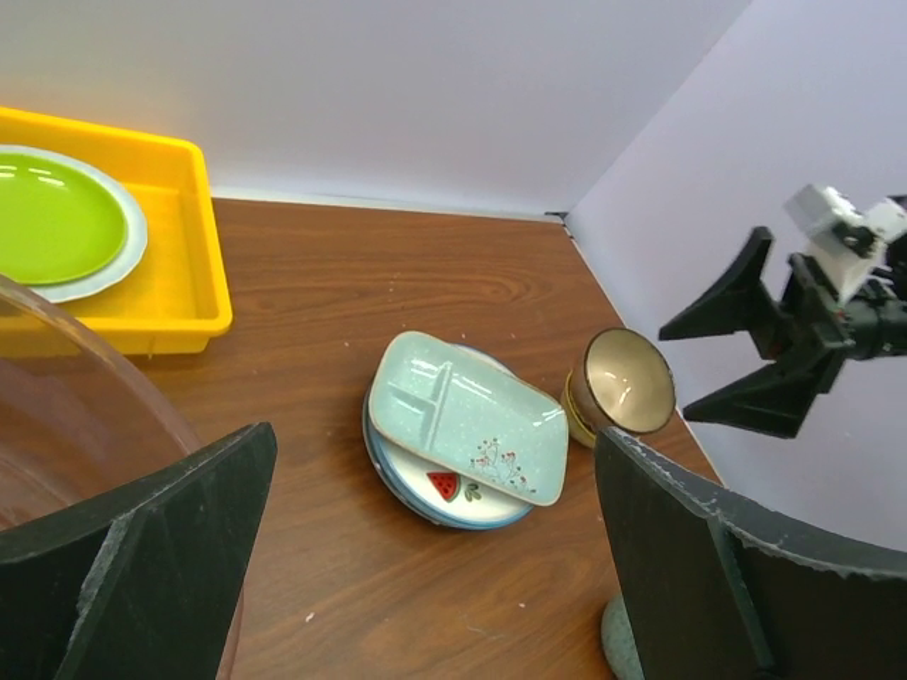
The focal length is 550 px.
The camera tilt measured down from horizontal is 43°.
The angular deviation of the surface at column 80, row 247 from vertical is 84°.
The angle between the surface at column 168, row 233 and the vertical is 89°.
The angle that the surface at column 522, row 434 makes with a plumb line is 78°.
